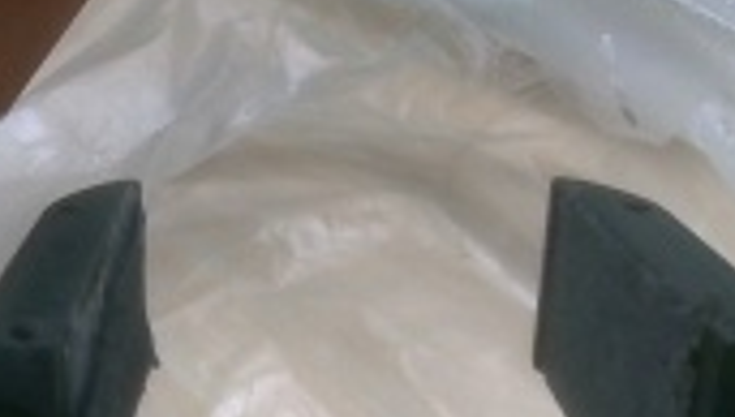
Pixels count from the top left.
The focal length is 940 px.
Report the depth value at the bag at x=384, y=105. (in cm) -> Approximately 29.7 cm
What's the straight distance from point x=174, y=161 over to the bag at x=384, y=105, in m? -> Approximately 0.070 m
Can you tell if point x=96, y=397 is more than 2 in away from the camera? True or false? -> True
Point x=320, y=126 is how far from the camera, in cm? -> Approximately 30.1 cm
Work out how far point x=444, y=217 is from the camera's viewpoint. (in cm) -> Approximately 28.5 cm
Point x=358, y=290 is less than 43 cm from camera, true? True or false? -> True
